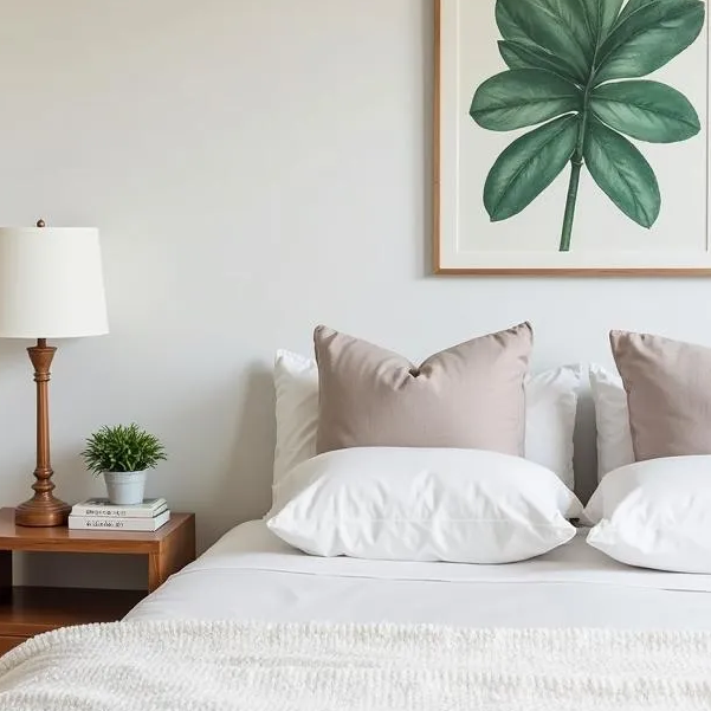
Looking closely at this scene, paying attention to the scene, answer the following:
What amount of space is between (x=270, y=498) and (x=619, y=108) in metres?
1.33

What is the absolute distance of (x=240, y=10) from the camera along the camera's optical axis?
360 cm

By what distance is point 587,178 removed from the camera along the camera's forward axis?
3.51m

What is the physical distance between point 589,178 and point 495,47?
401mm

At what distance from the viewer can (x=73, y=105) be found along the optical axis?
3667mm

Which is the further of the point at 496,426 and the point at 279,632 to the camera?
the point at 496,426

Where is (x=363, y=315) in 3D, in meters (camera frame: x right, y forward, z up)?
(0.02, 3.61, 0.10)

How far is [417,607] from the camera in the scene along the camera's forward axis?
8.40 ft

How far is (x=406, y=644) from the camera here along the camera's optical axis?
87.1 inches

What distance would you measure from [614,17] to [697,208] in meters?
0.51

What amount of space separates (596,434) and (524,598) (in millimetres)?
895

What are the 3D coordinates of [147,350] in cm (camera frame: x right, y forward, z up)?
(-55, 371, 1)

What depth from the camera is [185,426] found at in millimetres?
3715

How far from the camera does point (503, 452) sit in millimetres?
3244

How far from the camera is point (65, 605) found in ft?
11.8

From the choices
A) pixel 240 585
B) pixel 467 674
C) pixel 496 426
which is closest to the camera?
pixel 467 674

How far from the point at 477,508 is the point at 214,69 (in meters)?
1.40

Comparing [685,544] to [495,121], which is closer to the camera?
[685,544]

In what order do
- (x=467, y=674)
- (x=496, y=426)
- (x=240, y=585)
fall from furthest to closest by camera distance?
(x=496, y=426) → (x=240, y=585) → (x=467, y=674)

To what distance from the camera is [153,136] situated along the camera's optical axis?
12.0 ft

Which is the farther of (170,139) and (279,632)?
(170,139)

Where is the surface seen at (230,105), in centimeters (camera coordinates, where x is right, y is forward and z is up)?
(-32, 362, 65)

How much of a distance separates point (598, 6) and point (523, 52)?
0.21m
